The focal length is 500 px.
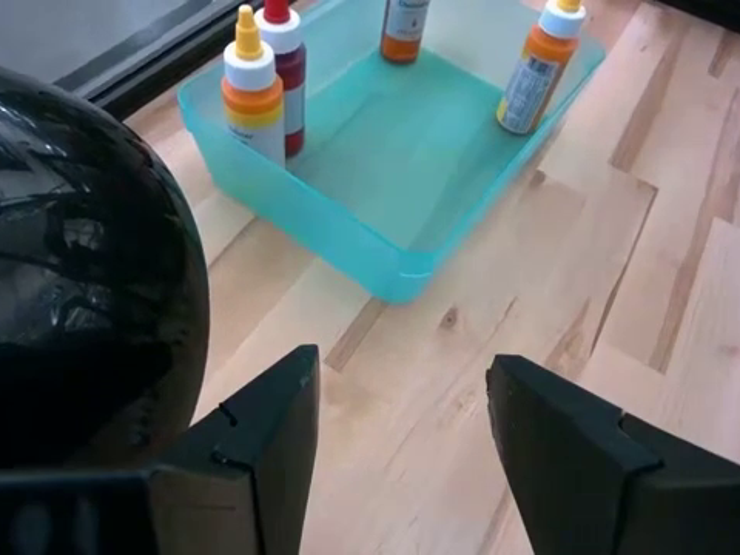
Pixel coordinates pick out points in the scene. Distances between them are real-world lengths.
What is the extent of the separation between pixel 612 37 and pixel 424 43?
19.4cm

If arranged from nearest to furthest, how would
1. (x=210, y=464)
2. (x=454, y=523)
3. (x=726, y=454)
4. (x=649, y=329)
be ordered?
(x=210, y=464) < (x=454, y=523) < (x=726, y=454) < (x=649, y=329)

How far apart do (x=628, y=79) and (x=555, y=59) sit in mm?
162

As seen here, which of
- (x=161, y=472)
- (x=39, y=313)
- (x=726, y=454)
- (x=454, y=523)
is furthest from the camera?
(x=726, y=454)

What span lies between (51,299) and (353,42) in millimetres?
389

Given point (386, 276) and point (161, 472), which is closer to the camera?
point (161, 472)

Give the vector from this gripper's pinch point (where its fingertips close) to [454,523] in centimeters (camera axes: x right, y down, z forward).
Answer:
(3.3, 10.1, 13.5)

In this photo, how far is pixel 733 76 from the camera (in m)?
0.478

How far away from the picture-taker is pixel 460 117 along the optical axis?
404mm

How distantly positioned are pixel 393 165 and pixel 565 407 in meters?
0.308

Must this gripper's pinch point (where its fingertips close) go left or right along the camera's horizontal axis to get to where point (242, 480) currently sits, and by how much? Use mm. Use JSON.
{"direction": "left", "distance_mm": 23}

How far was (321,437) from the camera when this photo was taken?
0.259 meters

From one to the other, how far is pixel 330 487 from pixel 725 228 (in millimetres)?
341

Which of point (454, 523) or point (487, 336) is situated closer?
point (454, 523)

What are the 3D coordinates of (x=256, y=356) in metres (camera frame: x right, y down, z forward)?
(-0.064, 0.045, 0.279)

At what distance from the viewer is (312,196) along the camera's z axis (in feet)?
0.873

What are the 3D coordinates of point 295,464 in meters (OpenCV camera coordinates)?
(-0.012, 0.030, 0.080)

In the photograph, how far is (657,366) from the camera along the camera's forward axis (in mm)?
304

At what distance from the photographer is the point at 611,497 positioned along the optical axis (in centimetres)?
6.4

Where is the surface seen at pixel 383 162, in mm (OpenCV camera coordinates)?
(9, -85, 369)

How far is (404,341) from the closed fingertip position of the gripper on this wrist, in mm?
186

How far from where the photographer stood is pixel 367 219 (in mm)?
339

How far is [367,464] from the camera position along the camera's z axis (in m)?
0.254

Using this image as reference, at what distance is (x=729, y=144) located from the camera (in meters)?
0.424

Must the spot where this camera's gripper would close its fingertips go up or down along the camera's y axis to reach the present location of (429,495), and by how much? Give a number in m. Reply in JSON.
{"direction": "down", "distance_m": 0.090}

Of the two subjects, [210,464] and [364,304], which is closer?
[210,464]

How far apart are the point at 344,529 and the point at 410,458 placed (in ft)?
0.157
